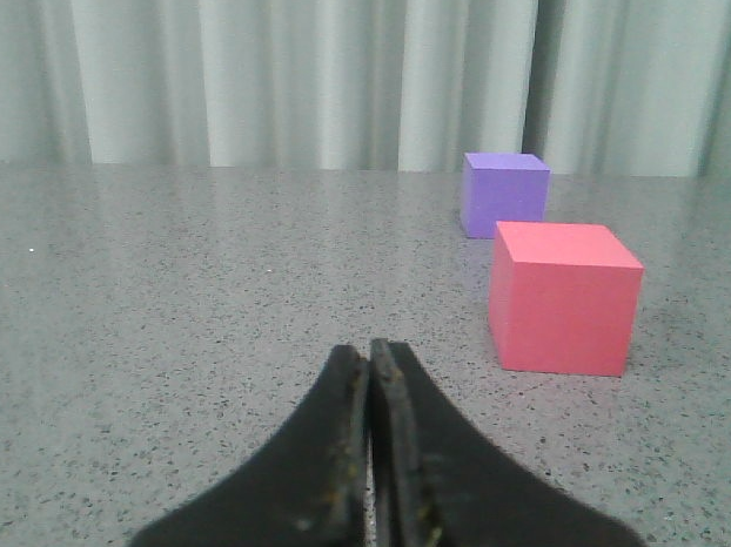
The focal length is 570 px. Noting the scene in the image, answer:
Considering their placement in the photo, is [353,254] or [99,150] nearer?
[353,254]

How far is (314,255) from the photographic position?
0.432 meters

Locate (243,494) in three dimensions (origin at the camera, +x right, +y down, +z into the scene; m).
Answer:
(-0.014, 0.025, 0.067)

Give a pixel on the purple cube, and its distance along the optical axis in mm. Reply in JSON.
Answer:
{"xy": [503, 193], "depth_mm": 454}

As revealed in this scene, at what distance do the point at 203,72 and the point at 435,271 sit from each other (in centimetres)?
41.4

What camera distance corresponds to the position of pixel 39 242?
44.9cm

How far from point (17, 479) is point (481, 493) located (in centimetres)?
21.7

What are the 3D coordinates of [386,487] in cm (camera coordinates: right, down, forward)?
(0.3, 3.4, 9.4)

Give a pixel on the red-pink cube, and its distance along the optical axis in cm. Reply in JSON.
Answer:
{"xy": [563, 298], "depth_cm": 27.5}

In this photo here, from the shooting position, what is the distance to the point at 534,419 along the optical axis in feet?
0.845

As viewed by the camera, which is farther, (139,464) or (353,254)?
(353,254)

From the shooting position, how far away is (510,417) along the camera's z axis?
0.259 metres

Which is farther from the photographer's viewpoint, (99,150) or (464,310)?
(99,150)

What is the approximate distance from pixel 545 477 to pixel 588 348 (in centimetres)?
8.2

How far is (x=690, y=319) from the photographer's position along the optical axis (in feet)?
1.135

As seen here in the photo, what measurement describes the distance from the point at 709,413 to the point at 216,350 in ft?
0.781

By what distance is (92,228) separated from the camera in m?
0.479

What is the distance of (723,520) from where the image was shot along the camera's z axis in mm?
208

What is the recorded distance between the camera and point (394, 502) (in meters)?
0.084
